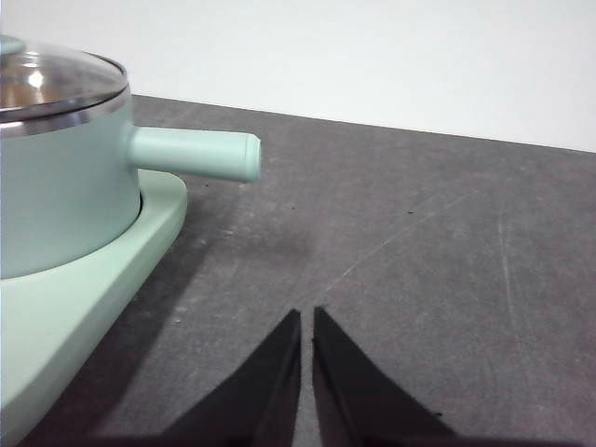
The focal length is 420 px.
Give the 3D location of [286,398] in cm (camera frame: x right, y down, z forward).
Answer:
(-0.4, 3.8, 9.0)

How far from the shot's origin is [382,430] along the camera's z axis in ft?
0.219

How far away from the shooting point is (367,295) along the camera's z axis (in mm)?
339

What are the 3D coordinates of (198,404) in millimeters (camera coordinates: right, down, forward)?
(-19, 32, 75)

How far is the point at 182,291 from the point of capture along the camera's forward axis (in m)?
0.322

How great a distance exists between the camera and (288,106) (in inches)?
28.75

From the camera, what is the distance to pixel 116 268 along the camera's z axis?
0.250 metres

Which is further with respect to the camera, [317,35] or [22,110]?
[317,35]

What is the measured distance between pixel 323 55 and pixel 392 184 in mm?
286

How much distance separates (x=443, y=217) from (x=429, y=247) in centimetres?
7.1

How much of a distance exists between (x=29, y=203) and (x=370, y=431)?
221mm

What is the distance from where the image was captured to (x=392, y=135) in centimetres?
68.7

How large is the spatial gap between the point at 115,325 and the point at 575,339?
1.096ft

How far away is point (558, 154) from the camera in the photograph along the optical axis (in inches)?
26.94

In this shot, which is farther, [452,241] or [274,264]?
[452,241]

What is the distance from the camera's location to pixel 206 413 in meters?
0.072

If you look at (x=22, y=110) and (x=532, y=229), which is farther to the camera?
(x=532, y=229)
